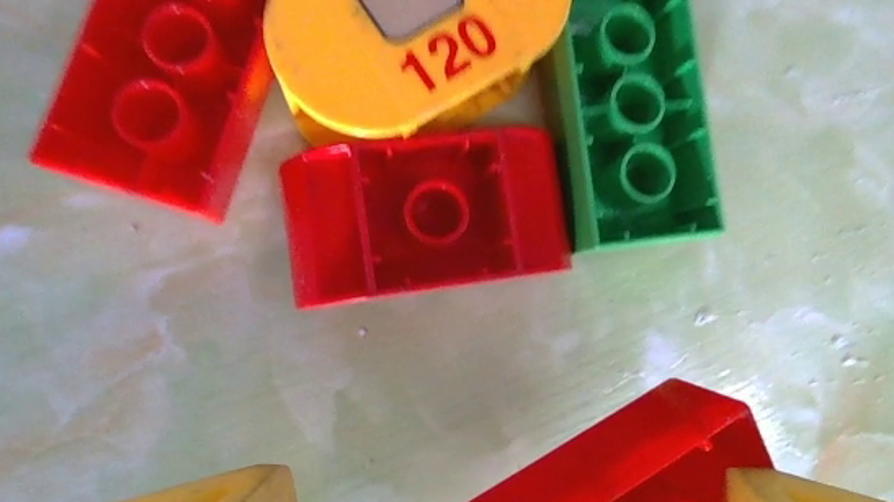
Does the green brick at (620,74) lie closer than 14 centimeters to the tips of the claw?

Yes

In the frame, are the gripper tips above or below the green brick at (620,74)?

Below

